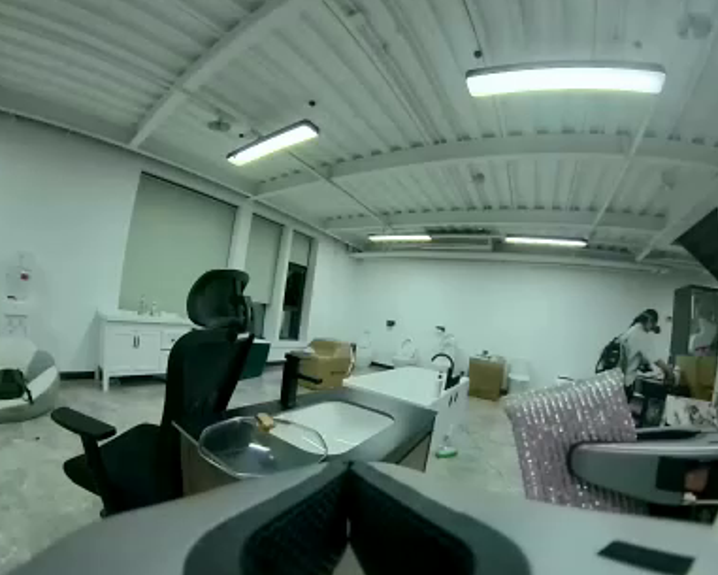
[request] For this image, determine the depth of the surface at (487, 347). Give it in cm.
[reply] Roughly 473.1 cm.
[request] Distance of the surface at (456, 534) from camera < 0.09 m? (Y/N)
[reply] Y
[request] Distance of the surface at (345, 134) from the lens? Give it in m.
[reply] 2.813 m, roughly.
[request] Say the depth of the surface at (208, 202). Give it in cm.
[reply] Estimated at 382.8 cm.
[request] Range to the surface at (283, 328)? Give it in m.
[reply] It's roughly 5.119 m from the lens.
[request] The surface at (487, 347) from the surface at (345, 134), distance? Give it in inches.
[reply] That's roughly 159.3 in.
